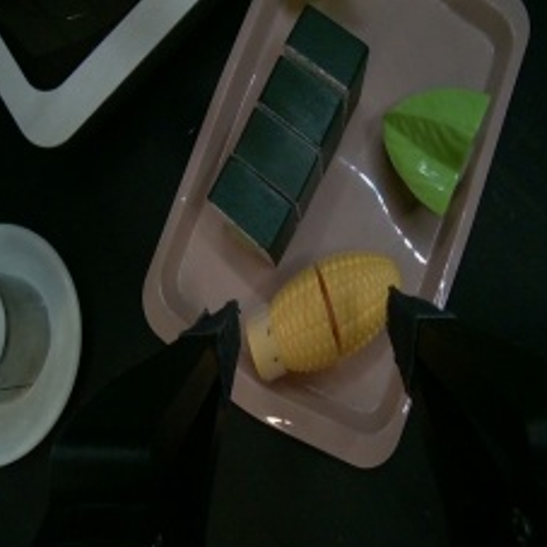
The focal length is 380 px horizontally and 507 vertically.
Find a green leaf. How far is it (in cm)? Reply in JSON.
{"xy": [437, 126], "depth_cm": 18.2}
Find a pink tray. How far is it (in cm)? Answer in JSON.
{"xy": [480, 22], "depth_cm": 21.8}
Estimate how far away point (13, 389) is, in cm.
19.6
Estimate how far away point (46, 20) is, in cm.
19.6
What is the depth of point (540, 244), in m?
0.207
